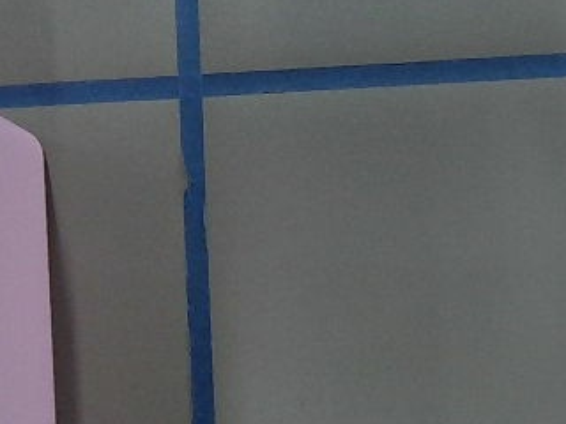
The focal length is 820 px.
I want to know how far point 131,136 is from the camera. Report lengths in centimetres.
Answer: 36.1cm
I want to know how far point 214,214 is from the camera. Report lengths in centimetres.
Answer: 35.9cm
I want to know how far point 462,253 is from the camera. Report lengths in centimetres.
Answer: 35.3cm
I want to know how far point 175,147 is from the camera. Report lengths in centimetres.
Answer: 36.0cm
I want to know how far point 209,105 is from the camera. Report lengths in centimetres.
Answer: 35.9cm
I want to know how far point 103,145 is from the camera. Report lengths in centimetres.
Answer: 36.2cm
